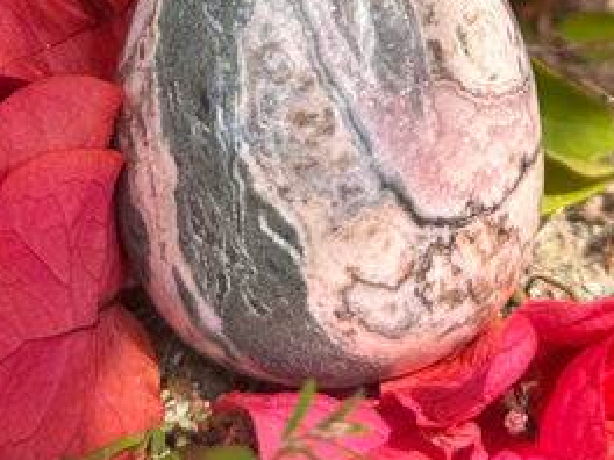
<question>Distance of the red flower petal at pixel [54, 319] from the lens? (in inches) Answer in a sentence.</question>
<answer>The red flower petal at pixel [54, 319] has a depth from the camera of 9.5 inches.</answer>
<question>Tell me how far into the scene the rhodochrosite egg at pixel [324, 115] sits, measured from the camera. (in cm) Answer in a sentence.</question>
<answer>The estimated depth of the rhodochrosite egg at pixel [324, 115] from the camera is 23.5 centimeters.</answer>
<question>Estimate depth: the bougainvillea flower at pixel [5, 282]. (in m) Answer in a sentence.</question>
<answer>In this image, the depth of the bougainvillea flower at pixel [5, 282] is roughly 0.237 meters.</answer>
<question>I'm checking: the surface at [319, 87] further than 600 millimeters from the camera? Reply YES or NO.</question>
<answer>NO</answer>
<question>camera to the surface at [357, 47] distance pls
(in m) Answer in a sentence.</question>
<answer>The camera is separated from the surface at [357, 47] by 0.237 meters.</answer>
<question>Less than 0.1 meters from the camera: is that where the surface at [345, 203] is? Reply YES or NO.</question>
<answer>NO</answer>
